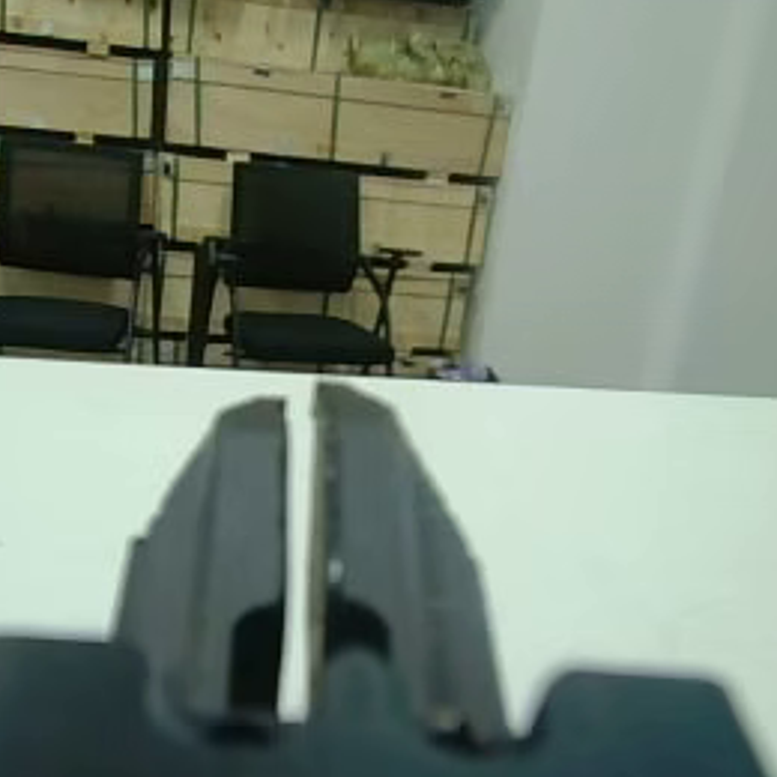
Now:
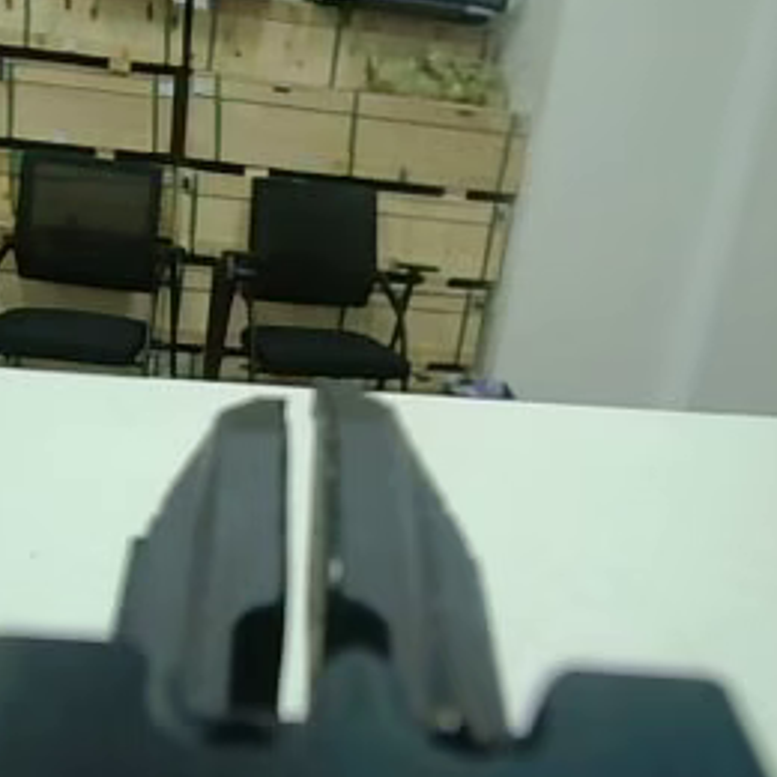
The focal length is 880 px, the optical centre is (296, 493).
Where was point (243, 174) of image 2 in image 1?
[225, 159]
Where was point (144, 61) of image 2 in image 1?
[123, 44]
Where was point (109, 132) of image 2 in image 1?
[88, 117]
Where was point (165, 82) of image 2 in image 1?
[145, 65]
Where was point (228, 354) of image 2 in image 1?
[212, 340]
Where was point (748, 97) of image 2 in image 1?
[729, 77]
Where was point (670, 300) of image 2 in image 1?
[653, 282]
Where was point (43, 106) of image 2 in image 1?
[21, 90]
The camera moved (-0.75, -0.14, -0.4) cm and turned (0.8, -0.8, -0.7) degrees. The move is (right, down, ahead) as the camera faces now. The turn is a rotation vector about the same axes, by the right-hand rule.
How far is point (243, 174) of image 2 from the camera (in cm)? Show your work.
Match in image 1: (225, 159)
Lens distortion: small
Without the rotation = (225, 159) rotated by (-0.8, 0.8, 0.7) degrees = (242, 173)
Disparity in x = 242 - 243 = -1 px, too small to triangulate
Estimated depth ≈ 264.7 cm
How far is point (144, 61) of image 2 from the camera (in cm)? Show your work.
Match in image 1: (123, 44)
Lens distortion: small
Without the rotation = (123, 44) rotated by (-0.8, 0.8, 0.7) degrees = (142, 59)
Disparity in x = 142 - 144 = -2 px, too small to triangulate
Estimated depth ≈ 259.7 cm
